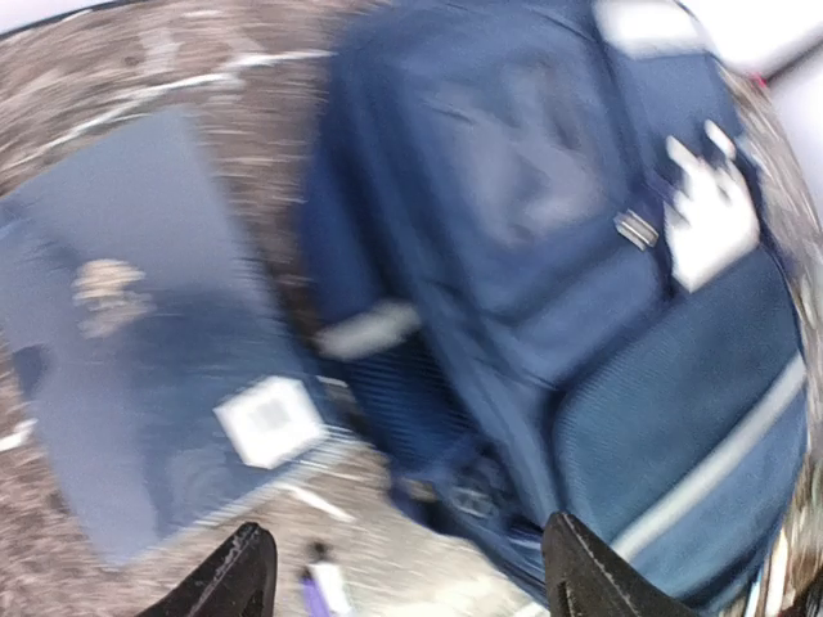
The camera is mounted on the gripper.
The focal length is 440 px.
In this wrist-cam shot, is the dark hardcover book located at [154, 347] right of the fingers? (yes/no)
no
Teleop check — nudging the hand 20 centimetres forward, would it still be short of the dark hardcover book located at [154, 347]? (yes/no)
no
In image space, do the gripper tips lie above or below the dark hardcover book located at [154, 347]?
below
